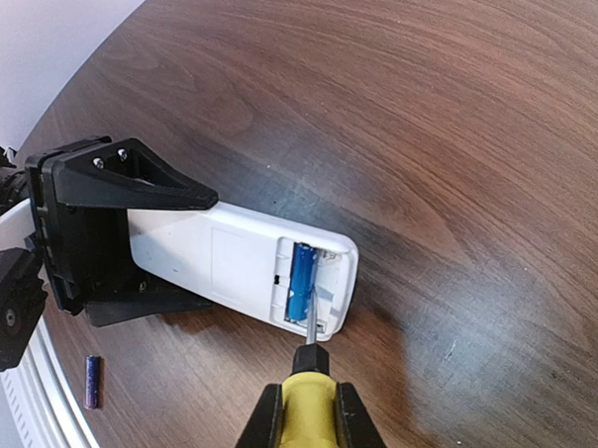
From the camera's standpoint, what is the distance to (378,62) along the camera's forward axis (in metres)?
0.223

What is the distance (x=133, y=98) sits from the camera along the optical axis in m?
0.325

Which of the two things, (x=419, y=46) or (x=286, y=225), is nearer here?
(x=286, y=225)

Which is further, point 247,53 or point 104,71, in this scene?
point 104,71

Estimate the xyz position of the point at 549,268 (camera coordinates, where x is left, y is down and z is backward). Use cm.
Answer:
(-13.1, 2.4, -14.0)

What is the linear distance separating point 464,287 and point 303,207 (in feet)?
0.340

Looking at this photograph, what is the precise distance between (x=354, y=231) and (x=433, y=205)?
0.152ft

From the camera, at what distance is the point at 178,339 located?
0.657 ft

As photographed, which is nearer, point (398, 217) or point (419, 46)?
point (398, 217)

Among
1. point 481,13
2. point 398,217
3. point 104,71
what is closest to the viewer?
point 398,217

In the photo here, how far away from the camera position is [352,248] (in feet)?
0.457

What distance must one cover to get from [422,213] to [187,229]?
0.124 meters

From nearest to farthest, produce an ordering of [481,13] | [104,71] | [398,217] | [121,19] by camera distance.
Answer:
[398,217]
[481,13]
[104,71]
[121,19]

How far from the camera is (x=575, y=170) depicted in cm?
14.9

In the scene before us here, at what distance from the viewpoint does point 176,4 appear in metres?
0.391

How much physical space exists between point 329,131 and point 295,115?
31 millimetres

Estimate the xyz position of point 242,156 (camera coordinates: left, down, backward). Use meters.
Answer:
(0.040, -0.048, -0.234)

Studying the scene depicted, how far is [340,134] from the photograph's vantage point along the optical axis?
0.212 m

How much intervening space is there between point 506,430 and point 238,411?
0.145m

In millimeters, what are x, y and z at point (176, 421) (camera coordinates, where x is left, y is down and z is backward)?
(78, 127, -180)

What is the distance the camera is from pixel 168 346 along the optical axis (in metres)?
0.201

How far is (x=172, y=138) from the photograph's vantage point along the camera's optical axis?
0.270 m

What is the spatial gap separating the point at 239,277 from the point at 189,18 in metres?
0.364
